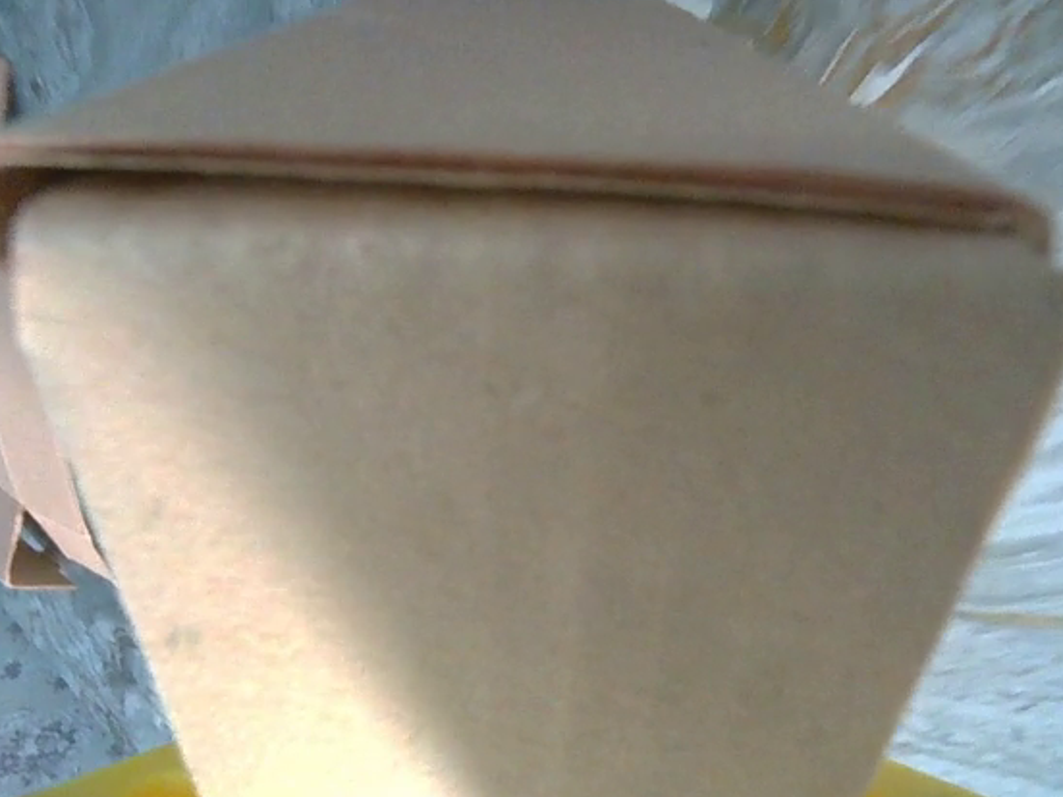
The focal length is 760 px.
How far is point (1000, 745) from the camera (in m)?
0.134
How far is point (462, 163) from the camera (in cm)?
4.0
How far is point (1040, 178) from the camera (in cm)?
9.6
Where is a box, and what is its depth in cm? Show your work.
Pixel: (519, 487)
Edges: (134, 621), (1059, 270)
Apparent span = √((1059 - 134)² + (621 - 270)²) = 989 px
True span ≈ 5.8 cm
Depth = focal length · true span / apparent span = 760 · 5.8 / 989 = 4.5 cm
